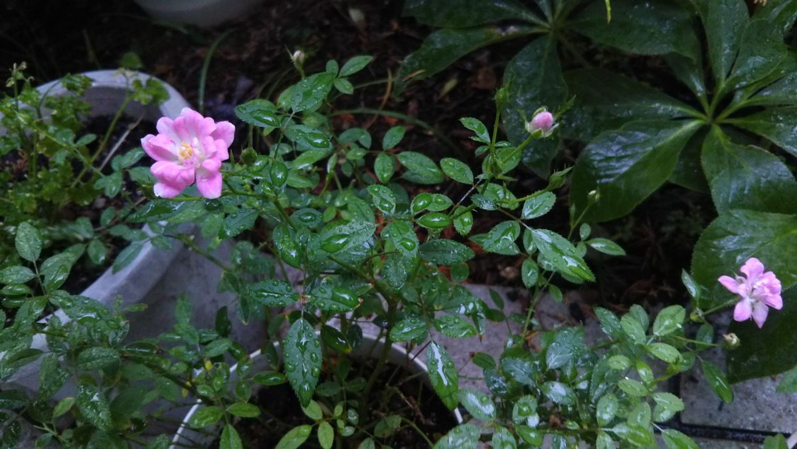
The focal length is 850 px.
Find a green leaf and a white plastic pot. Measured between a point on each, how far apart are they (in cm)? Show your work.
Green leaf: pixel (531, 95), depth ≈ 70.4 cm
White plastic pot: pixel (262, 362), depth ≈ 67.1 cm
Offset across the image ≈ 30.7 cm
Depth offset = 70.4 − 67.1 = 3.3 cm
Total distance = √(offset across the image² + depth offset²) = √(30.7² + 3.3²) = 30.9 cm
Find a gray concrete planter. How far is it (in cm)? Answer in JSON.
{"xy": [149, 255], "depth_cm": 64.9}
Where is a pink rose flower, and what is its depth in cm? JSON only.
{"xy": [188, 153], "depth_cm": 44.3}
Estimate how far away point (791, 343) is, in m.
0.614
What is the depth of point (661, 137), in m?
0.666
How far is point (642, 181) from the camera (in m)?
0.658
